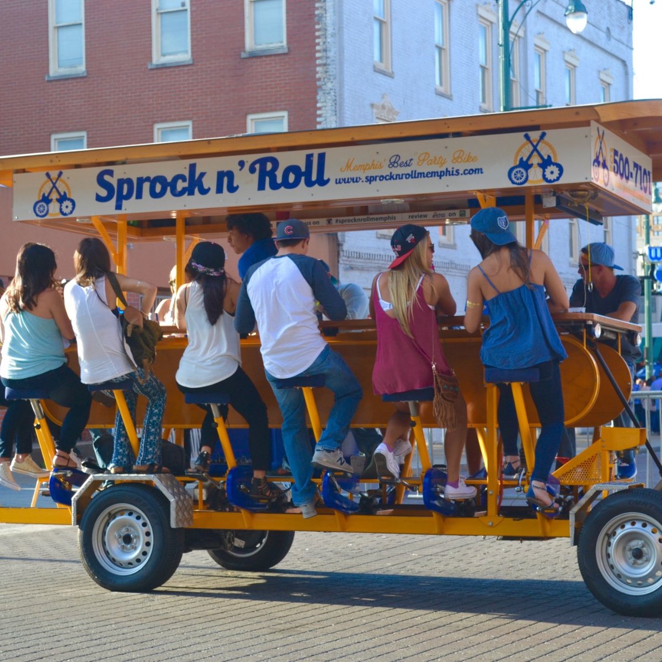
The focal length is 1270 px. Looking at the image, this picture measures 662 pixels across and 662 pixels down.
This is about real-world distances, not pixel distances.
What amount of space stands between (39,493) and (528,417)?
406 cm

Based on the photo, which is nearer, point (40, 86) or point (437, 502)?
point (437, 502)

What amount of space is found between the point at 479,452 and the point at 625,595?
237cm

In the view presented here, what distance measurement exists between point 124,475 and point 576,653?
3424 mm

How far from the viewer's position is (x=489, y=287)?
7.48 meters

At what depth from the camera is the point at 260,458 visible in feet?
27.3

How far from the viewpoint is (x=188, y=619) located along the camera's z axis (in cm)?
735

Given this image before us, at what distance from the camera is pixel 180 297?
8.50m

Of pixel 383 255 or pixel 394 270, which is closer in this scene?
pixel 394 270

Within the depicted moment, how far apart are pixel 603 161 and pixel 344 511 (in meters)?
2.69

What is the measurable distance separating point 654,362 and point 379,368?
2590cm

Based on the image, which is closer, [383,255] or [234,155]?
[234,155]

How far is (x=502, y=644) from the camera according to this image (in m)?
6.51

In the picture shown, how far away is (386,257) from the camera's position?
1075 inches

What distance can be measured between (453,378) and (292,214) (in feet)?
9.29

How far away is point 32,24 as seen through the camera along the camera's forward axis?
29.0 m

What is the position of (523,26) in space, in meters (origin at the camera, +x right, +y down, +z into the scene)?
(5.06, -8.03, 33.34)

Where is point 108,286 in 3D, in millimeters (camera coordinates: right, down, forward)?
(-1492, -302, 8508)

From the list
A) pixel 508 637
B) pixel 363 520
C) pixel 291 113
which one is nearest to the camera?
pixel 508 637

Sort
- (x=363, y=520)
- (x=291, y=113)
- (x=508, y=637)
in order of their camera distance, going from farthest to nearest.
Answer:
(x=291, y=113)
(x=363, y=520)
(x=508, y=637)

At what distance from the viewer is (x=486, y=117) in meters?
7.62

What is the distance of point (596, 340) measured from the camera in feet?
25.7

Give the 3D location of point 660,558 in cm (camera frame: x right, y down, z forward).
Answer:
(184, 126, 705)
